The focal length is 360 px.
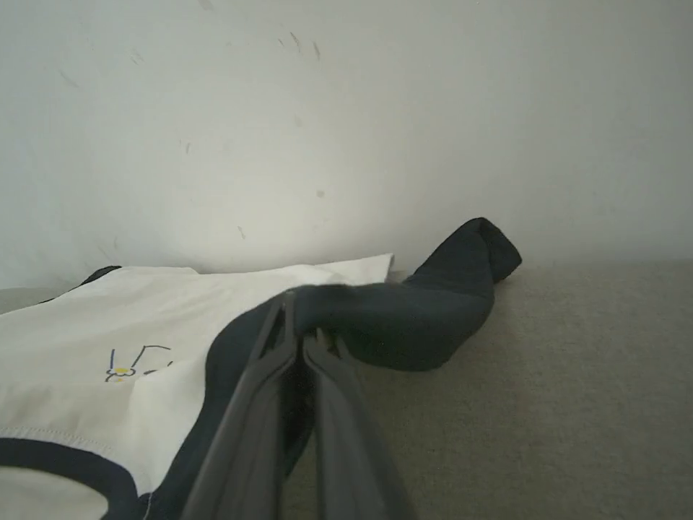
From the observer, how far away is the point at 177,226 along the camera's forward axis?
1.589ft

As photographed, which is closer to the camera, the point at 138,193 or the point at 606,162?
the point at 606,162

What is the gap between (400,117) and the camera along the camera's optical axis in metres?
0.36

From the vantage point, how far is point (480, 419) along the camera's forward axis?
22.1 cm

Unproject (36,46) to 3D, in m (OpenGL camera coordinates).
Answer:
(-0.341, 0.238, -0.341)

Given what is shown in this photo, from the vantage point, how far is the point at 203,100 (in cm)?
36.8

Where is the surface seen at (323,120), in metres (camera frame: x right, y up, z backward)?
(-0.025, 0.146, -0.372)

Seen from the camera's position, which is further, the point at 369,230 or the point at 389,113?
the point at 369,230

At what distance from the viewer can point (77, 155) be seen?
42.5 centimetres

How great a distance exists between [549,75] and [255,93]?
27.4 cm

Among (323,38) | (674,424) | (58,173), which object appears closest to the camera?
(674,424)

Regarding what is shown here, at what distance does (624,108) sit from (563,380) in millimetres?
261

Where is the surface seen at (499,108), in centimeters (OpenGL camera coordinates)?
(14.1, 14.2, -35.2)

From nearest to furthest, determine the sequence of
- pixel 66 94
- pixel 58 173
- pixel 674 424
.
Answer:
pixel 674 424 → pixel 66 94 → pixel 58 173

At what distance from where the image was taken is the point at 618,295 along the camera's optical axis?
0.969 feet

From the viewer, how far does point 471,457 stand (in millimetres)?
203

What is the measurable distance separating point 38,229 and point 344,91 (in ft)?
1.77

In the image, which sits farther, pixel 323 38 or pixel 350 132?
pixel 350 132

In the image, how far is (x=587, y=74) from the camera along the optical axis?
32.7 centimetres

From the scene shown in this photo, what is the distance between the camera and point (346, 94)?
0.35 metres

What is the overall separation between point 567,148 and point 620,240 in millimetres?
135

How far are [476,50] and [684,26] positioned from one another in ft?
0.52
